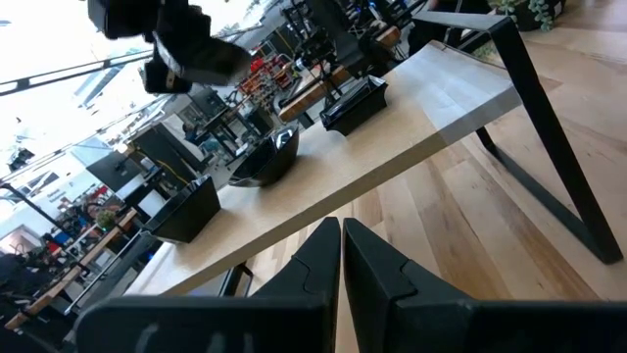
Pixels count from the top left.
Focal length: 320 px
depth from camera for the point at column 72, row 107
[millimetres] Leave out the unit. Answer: 2987
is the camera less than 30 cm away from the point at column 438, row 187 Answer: no
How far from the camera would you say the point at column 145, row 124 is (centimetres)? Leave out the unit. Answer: 331.5
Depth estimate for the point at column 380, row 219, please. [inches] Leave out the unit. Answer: 17.1
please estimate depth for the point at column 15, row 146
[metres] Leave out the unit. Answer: 2.754
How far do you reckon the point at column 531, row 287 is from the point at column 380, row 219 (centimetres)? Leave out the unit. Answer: 21.2
